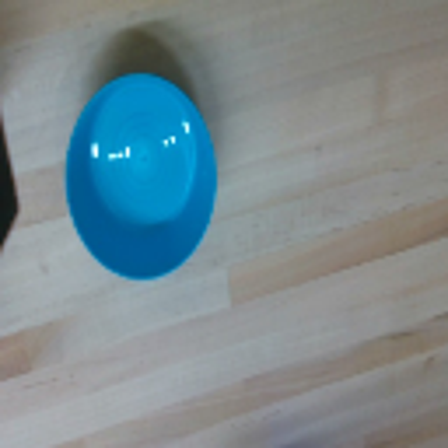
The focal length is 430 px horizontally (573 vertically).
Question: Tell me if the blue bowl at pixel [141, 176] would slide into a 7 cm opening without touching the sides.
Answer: no

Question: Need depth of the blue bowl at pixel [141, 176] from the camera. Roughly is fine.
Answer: 38 cm

